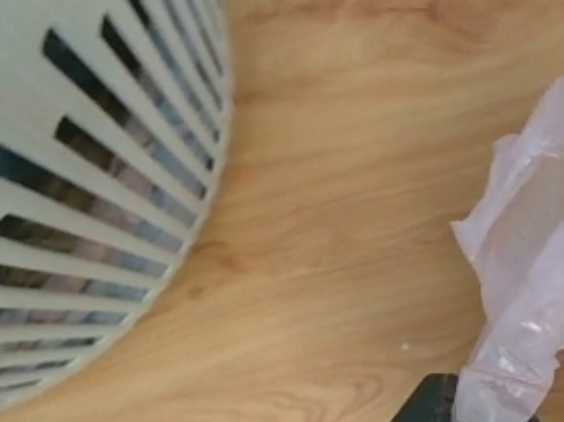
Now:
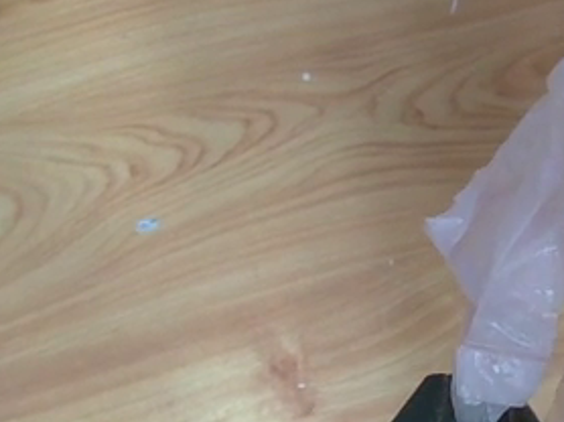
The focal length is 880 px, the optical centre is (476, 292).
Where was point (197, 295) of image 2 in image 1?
out of view
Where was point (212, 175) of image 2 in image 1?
out of view
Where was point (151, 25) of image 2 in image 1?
[281, 312]
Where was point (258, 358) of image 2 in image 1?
out of view
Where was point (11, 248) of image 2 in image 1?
out of view
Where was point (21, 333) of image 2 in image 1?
out of view
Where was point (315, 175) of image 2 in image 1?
out of view
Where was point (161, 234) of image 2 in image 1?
out of view
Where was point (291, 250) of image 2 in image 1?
out of view
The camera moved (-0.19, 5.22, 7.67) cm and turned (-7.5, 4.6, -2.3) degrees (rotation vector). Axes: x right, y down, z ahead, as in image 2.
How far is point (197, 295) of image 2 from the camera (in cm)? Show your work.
Match in image 1: out of view, so can't triangulate
Estimated depth ≈ 33.7 cm
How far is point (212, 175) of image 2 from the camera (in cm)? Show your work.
Match in image 1: out of view, so can't triangulate
Estimated depth ≈ 33.5 cm
